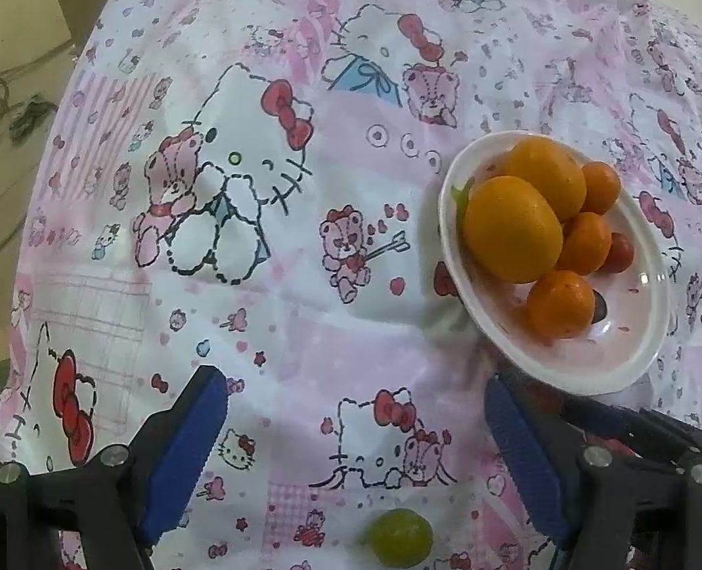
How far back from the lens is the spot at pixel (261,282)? 7.7 inches
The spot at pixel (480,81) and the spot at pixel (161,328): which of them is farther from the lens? The spot at pixel (480,81)
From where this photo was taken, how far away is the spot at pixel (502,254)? 8.4 inches
